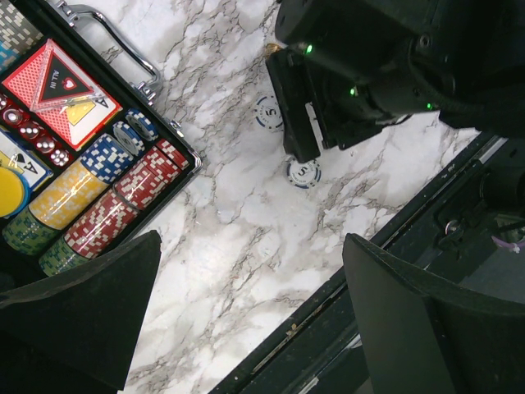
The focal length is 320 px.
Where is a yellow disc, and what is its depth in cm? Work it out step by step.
Position in the image: (11, 186)
Edge pixels: (12, 171), (12, 213)
Apparent span = 213 - 171 = 42 px
Actual span ≈ 4.0 cm
Depth = focal length · actual span / apparent span = 320 · 4.0 / 42 = 30.5 cm
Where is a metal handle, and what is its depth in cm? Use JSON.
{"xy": [74, 14], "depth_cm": 31.9}
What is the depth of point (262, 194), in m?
0.405
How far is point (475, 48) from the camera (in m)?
0.160
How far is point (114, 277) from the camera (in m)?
0.104
